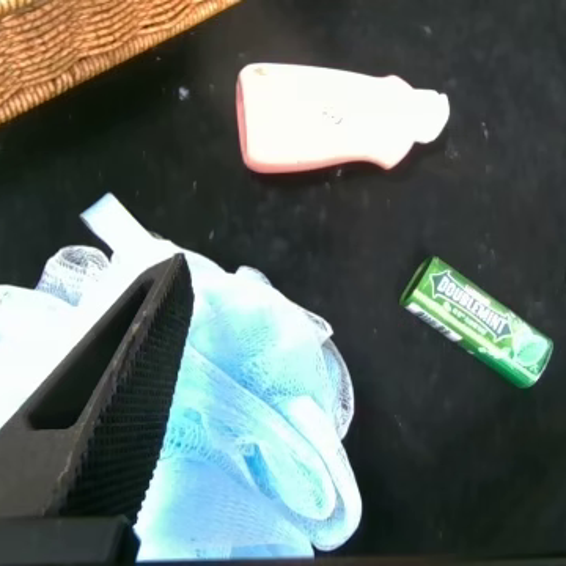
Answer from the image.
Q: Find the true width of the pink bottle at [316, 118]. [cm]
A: approximately 4.7 centimetres
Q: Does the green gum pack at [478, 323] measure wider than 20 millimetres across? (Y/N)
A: Y
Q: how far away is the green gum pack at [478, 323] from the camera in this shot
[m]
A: approximately 0.259 metres
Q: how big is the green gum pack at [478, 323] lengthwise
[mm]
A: approximately 83 millimetres
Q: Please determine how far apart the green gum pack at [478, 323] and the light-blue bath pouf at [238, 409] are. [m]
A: approximately 0.159 metres
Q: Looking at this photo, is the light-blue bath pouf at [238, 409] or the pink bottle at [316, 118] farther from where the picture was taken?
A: the pink bottle
